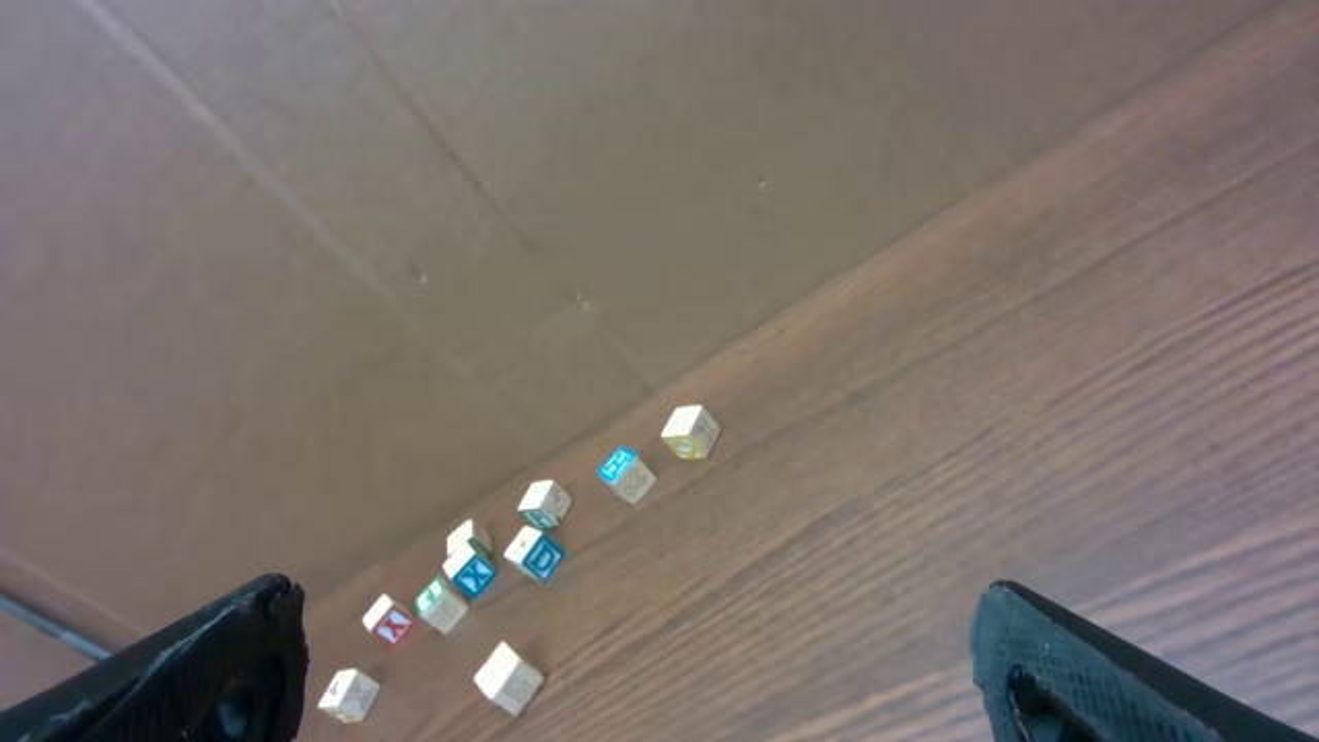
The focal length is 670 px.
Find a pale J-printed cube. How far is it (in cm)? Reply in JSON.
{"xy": [510, 681], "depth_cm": 44.0}
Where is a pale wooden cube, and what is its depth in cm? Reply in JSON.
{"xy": [351, 693], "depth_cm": 55.1}
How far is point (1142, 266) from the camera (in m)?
0.402
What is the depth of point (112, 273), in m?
0.602
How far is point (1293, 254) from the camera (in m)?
0.347
